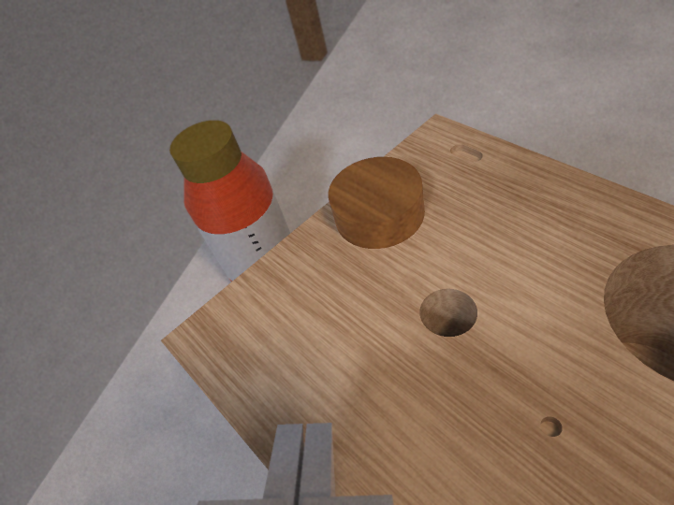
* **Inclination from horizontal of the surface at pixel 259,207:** 90°
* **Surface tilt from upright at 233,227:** 1°
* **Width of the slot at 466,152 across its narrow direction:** 0.8cm
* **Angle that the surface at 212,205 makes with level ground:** 66°
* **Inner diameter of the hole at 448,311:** 2.0cm
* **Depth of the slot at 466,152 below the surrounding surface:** 0.4cm
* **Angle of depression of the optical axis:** 49°
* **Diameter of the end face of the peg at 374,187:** 3.8cm
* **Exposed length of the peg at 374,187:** 1.5cm
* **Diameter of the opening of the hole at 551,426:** 0.6cm
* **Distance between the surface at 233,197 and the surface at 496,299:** 12.9cm
